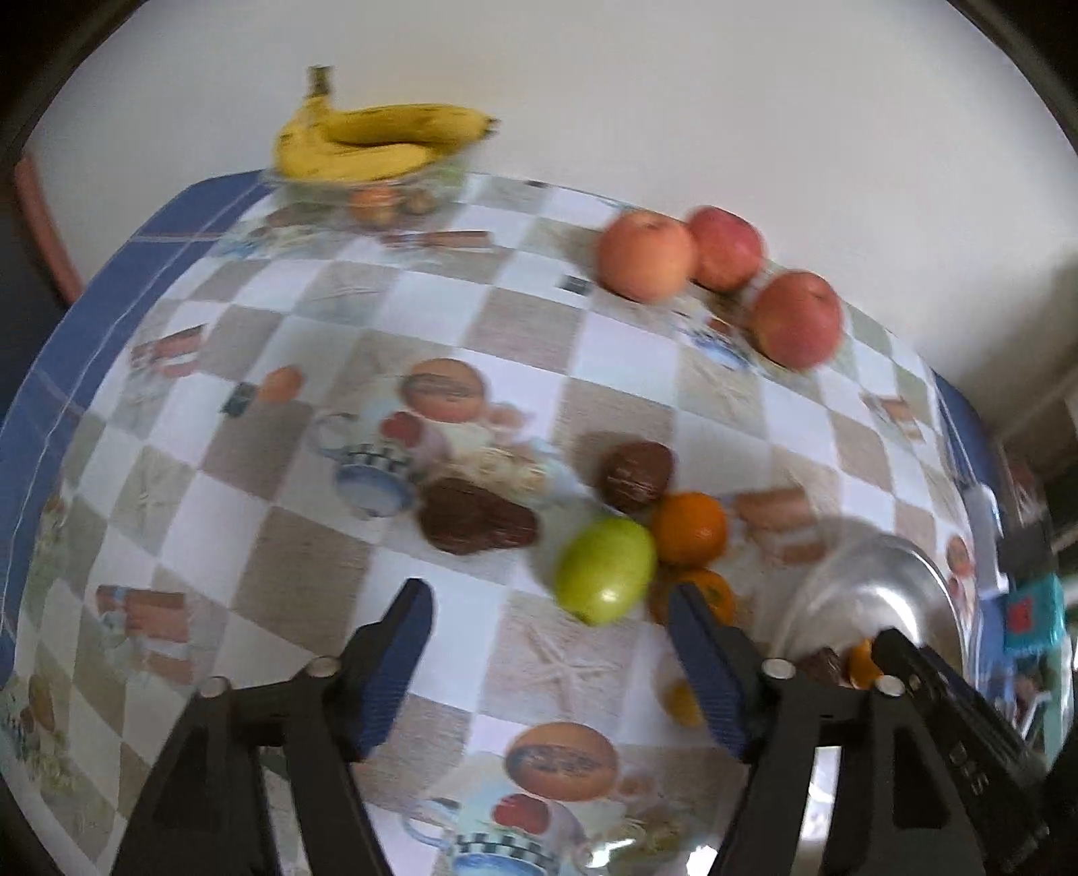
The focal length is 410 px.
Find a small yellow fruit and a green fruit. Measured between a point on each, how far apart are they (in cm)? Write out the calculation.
Small yellow fruit: pixel (681, 701), depth: about 16.3 cm
Green fruit: pixel (605, 570), depth: about 16.4 cm
Difference in the image plane: about 7.6 cm
Depth difference = 16.4 - 16.3 = 0.1 cm
Distance = sqrt(difference in the image plane^2 + depth difference^2) = sqrt(7.6^2 + 0.1^2) = 7.6 cm
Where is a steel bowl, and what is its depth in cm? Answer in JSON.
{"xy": [876, 573], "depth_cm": 20.6}
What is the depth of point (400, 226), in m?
0.295
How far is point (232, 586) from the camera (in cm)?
16.4
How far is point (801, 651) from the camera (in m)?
0.191
